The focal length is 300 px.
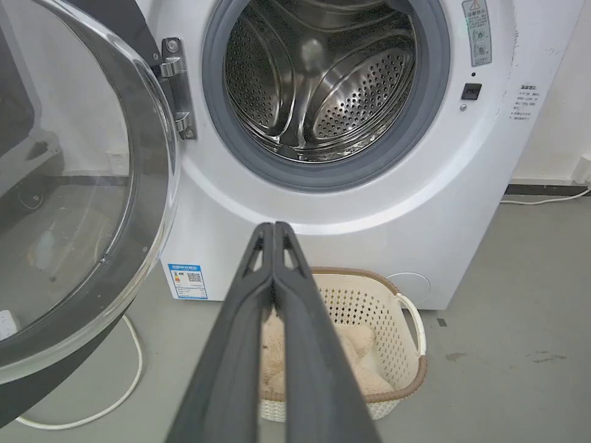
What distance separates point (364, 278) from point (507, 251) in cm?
54.7

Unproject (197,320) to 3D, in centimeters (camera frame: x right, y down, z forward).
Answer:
(-21.7, 21.9, 66.3)

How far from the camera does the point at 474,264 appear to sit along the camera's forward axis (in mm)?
827

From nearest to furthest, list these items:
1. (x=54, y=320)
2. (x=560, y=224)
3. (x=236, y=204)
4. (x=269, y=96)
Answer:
1. (x=54, y=320)
2. (x=236, y=204)
3. (x=269, y=96)
4. (x=560, y=224)

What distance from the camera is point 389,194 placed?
20.18 inches

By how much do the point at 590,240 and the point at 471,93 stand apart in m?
0.84

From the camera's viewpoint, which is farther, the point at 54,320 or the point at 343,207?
the point at 343,207

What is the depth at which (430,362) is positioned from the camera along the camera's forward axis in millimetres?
605

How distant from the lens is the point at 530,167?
3.419ft

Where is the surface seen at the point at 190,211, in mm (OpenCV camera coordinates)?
(-185, -17, 523)

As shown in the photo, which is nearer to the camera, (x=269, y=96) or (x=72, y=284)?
(x=72, y=284)

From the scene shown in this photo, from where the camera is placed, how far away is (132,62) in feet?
0.74

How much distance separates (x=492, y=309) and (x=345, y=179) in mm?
507

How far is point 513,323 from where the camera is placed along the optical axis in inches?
26.84

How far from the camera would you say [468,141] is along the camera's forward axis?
45.3 centimetres

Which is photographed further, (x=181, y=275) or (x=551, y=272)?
(x=551, y=272)

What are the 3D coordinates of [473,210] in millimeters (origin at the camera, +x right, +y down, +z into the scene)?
(293, -19, 507)

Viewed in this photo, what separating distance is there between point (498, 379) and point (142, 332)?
719 millimetres

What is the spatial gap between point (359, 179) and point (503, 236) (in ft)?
2.23

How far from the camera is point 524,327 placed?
67.5cm

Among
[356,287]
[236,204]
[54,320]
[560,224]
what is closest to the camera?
[54,320]

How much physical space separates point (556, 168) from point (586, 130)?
0.14 metres

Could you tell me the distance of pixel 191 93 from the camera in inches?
16.65
